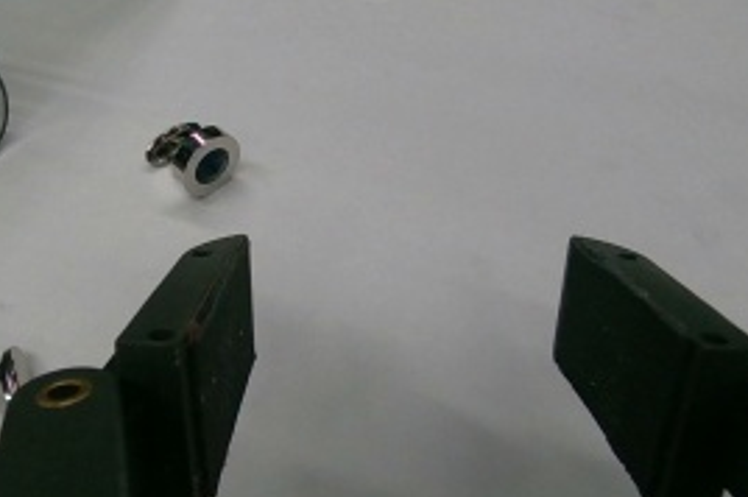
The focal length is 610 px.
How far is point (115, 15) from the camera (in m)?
0.218
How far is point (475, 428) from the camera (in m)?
0.119
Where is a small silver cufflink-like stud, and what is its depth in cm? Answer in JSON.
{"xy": [199, 149], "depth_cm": 14.8}
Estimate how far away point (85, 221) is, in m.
0.156
